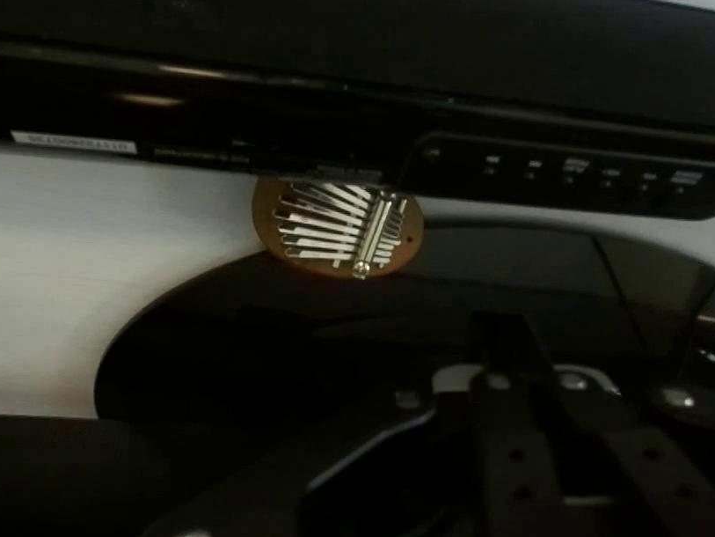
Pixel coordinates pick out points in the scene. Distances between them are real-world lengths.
Question: Quick check: how far is point (164, 103) from point (497, 412)?
Answer: 4.4 inches

Question: Find the distance between point (497, 412) and the camera.
Answer: 4.5 inches

Question: How far into the scene is point (309, 304), counting from the camera?
Answer: 11.4 inches

Question: In this picture, how far from the camera is point (703, 261)?
Answer: 12.5 inches

